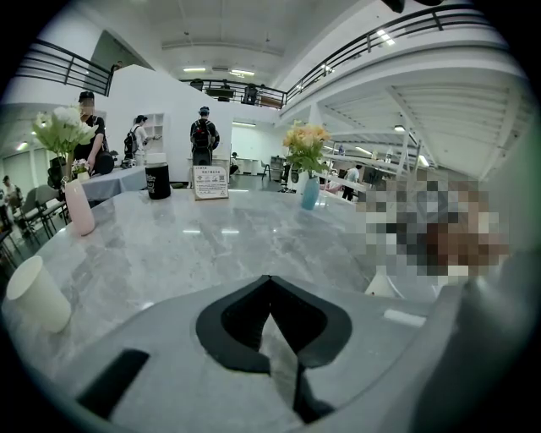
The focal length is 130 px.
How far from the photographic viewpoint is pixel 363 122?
2.898 metres

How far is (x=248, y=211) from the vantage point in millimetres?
387

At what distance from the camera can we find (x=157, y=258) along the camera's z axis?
0.537 ft

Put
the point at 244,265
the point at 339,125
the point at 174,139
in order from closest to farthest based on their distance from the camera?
1. the point at 244,265
2. the point at 174,139
3. the point at 339,125

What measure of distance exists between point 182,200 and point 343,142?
3.222m

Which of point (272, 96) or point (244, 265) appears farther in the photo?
point (272, 96)

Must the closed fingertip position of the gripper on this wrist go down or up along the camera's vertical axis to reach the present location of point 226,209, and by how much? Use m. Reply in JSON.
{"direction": "up", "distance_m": 0.067}

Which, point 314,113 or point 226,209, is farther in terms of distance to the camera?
point 314,113

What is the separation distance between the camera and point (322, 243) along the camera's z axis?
0.279m

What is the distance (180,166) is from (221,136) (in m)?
1.284

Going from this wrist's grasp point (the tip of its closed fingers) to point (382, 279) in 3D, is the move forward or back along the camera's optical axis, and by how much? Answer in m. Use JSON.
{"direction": "back", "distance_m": 0.019}

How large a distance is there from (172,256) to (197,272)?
2.34 inches

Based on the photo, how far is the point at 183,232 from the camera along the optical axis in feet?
0.781

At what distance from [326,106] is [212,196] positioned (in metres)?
4.106

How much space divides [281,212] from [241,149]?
5172mm

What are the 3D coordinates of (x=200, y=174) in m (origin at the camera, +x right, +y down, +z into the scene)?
(-0.242, -0.135, 0.399)

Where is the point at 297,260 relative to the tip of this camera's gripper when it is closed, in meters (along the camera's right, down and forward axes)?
(0.041, 0.031, 0.111)

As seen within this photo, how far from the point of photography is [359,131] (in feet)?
5.049

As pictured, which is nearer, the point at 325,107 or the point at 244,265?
the point at 244,265

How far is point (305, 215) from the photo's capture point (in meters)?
0.419

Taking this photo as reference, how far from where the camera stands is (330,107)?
2.754 metres

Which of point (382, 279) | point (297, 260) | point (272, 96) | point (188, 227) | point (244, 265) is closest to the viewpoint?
point (382, 279)

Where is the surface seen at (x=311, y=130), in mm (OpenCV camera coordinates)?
(130, -267, 358)

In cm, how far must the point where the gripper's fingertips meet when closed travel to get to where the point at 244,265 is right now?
10.2

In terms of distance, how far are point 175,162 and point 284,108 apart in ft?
12.861

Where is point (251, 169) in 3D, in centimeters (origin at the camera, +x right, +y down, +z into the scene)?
(-81.8, -185.5, 516.0)

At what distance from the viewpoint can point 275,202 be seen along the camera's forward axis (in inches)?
19.33
